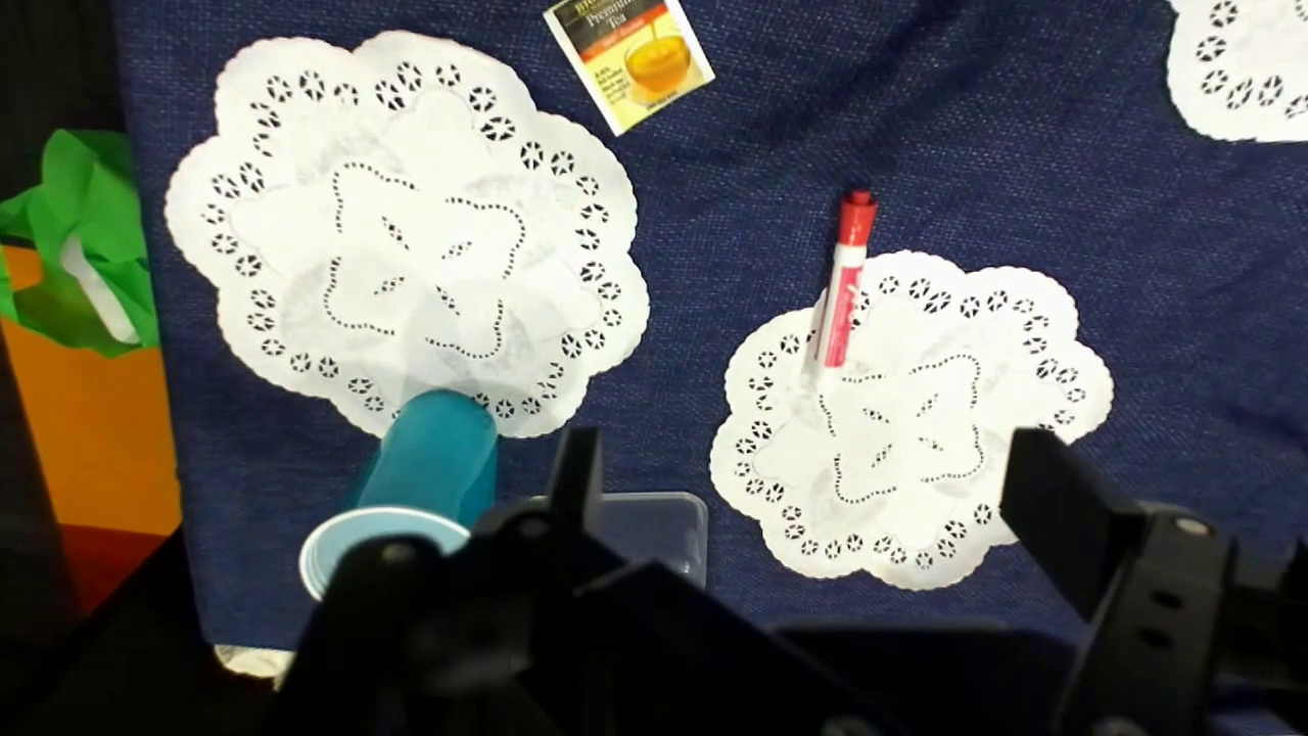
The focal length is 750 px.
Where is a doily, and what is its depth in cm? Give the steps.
Location: (860, 463)
Endpoints: (760, 525), (1073, 300)
Size in pixels = sqrt((1073 - 760)^2 + (525 - 300)^2) = 385 px
True size ≈ 23.8 cm
Distance = focal length * true size / size in pixels = 750 * 23.8 / 385 = 46.4 cm
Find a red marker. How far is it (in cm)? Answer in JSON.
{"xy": [860, 205], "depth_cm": 38.1}
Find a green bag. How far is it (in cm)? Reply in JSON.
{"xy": [88, 308], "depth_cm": 106.3}
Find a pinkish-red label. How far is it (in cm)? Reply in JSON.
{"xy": [846, 294], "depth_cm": 40.4}
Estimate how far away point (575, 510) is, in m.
0.13
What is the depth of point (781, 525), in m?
0.52
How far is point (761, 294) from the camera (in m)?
0.42
